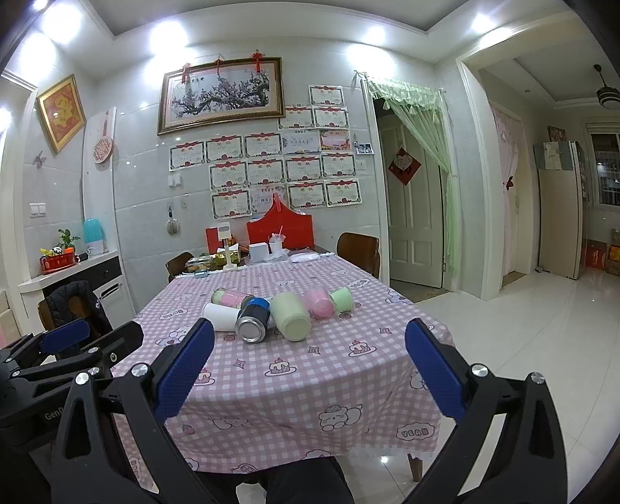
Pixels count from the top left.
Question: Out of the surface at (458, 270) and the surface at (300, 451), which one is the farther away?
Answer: The surface at (458, 270).

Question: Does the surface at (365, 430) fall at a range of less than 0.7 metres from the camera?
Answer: Yes.

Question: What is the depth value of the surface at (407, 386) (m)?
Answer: Approx. 0.37 metres.

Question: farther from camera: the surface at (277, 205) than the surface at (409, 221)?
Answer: No.

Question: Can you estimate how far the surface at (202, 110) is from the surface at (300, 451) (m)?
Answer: Approx. 1.94 metres.

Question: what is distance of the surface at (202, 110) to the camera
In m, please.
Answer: Approx. 1.41 metres.

